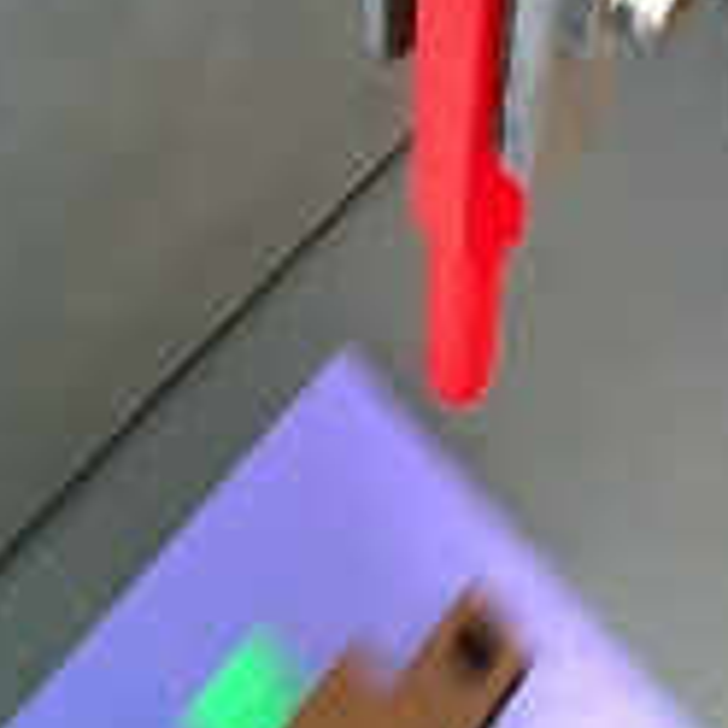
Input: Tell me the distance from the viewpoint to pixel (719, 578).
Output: 423 mm.
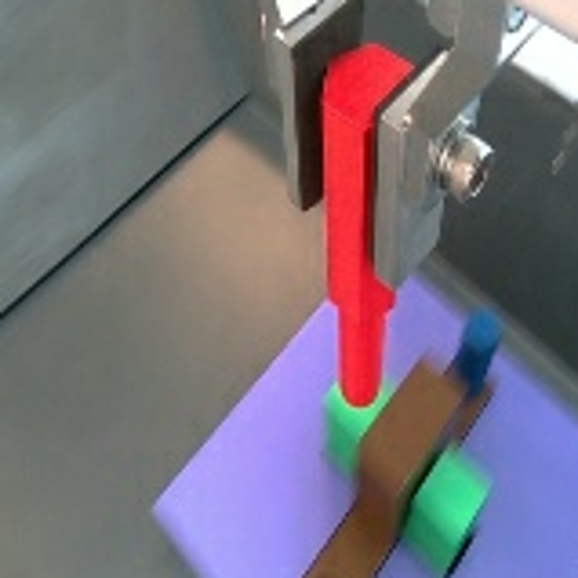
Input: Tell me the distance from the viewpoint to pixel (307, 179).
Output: 149 mm.
